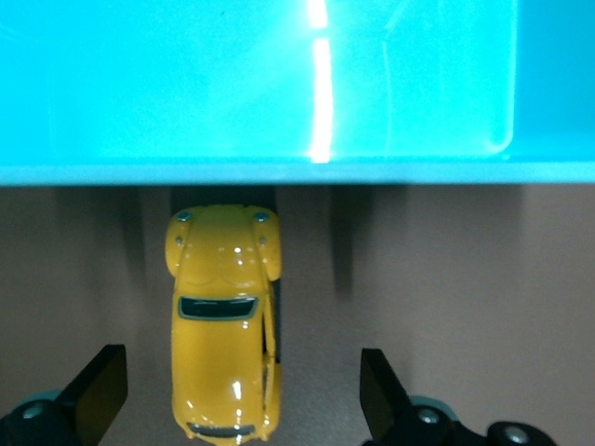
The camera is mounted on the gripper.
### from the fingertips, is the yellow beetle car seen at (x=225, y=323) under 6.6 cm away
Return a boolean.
True

